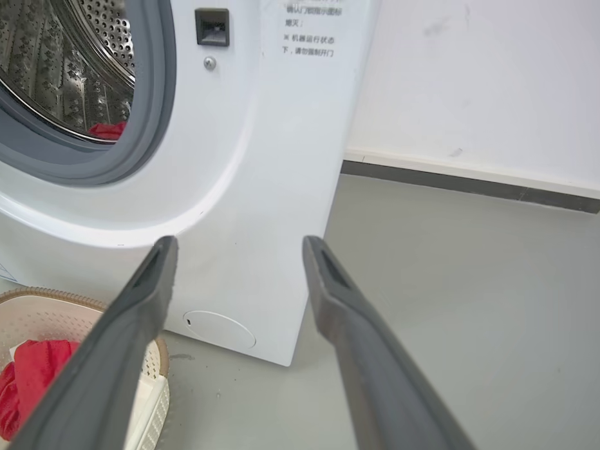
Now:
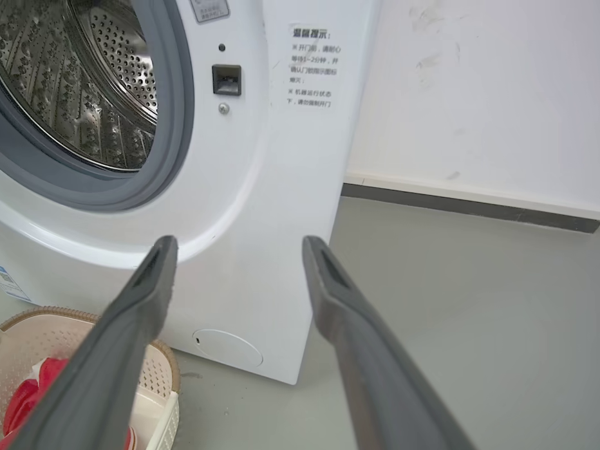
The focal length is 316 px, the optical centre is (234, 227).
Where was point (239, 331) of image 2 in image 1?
[231, 312]
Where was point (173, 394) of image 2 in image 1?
[161, 378]
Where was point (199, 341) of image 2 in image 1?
[190, 322]
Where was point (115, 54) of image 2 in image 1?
[100, 18]
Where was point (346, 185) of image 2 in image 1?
[345, 162]
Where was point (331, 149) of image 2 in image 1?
[332, 108]
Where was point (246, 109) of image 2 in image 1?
[235, 63]
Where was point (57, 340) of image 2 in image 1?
[43, 322]
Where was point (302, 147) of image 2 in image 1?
[299, 107]
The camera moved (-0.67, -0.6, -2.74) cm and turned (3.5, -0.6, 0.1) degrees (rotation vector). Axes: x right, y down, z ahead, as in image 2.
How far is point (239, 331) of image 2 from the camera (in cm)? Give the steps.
Same point in image 1: (231, 312)
Lens distortion: small
Without the rotation = (231, 312) rotated by (-3.5, 0.6, -0.1) degrees = (234, 333)
Shift in x = 234 - 239 = -5 px, too small to triangulate
Depth ~ 44.8 cm
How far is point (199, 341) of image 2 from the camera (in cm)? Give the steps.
Same point in image 1: (190, 322)
Lens distortion: small
Without the rotation = (190, 322) rotated by (-3.5, 0.6, -0.1) degrees = (193, 343)
Shift in x = 193 - 199 = -6 px, too small to triangulate
Depth ~ 51.1 cm
